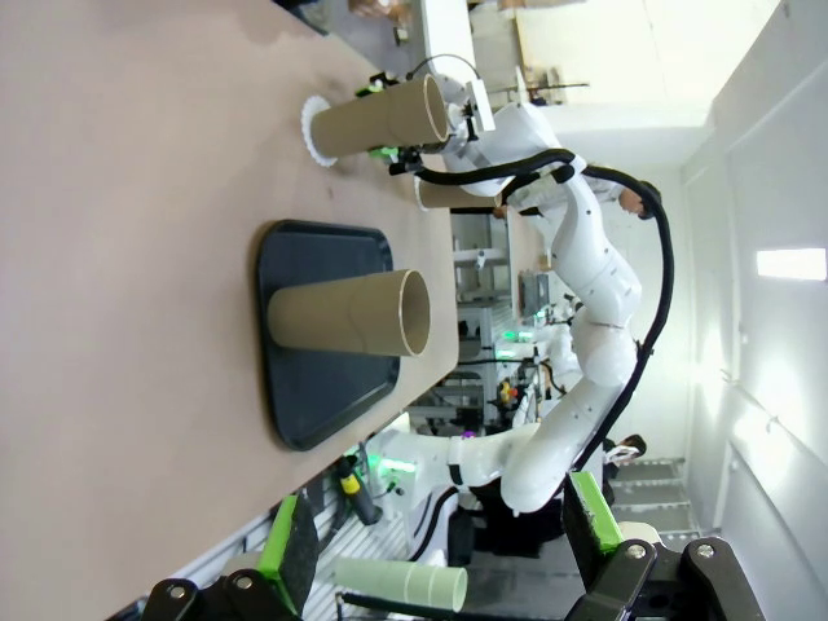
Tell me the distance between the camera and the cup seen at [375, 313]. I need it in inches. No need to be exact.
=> 17 inches
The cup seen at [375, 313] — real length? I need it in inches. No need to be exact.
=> 7 inches
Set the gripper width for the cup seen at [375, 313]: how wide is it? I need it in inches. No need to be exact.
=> 3 inches
